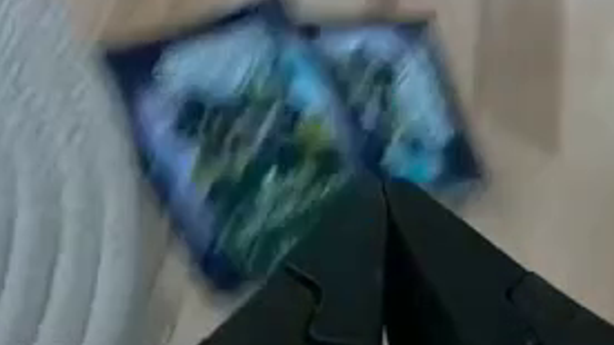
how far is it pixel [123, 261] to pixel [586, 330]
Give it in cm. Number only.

13.0

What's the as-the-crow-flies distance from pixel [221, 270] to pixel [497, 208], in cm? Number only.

10.0

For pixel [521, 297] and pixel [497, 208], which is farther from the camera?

pixel [497, 208]

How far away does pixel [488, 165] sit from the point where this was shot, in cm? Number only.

24.5

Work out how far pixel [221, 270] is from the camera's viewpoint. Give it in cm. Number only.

18.8

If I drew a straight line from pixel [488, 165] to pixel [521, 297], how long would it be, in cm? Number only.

18.0

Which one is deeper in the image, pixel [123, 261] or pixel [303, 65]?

pixel [303, 65]

